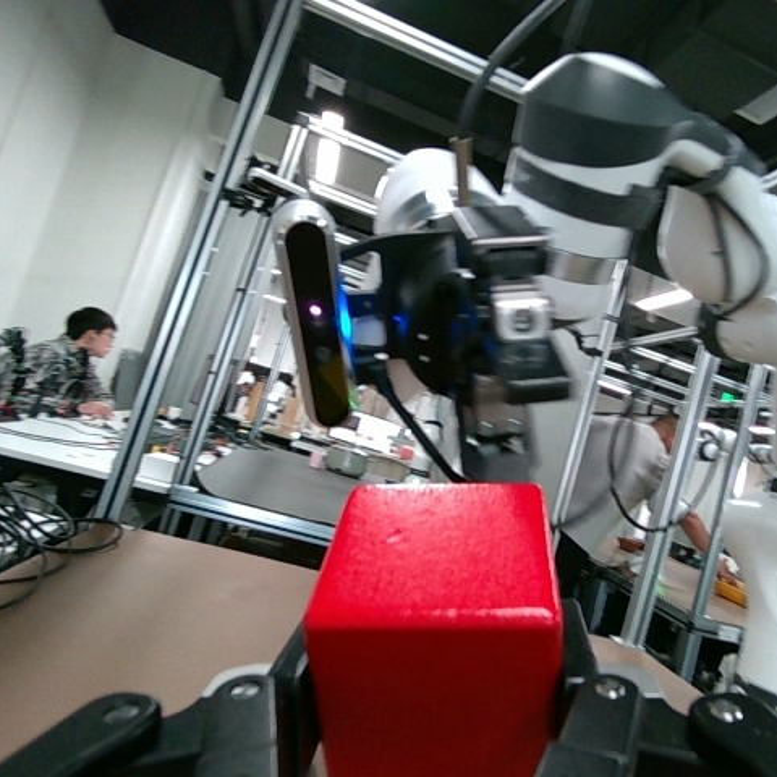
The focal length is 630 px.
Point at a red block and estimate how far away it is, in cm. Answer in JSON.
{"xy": [434, 625], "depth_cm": 12.0}
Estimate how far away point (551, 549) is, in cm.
14.1
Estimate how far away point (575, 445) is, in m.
2.098
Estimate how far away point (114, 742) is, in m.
0.098
